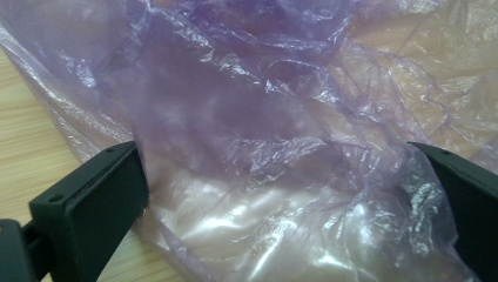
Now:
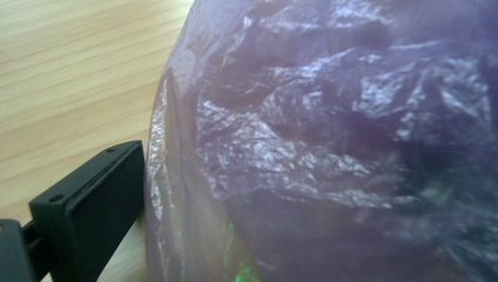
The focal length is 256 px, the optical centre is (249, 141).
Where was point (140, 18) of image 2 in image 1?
out of view
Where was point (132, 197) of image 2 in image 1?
on the gripper
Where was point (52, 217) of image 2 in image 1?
on the gripper
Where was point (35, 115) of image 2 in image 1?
out of view
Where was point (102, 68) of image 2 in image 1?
out of view
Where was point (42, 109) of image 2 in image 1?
out of view
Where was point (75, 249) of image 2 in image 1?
on the gripper
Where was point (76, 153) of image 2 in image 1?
out of view
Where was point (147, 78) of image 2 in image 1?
out of view
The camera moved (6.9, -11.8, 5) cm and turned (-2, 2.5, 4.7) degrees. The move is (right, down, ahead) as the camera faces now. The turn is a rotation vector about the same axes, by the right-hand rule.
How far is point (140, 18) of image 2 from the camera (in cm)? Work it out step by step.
In image 1: out of view, so can't triangulate
Depth by eye ≈ 13.5 cm
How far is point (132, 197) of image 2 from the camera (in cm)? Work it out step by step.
In image 1: it moves with the camera, so can't triangulate
Depth by eye ≈ 7.8 cm
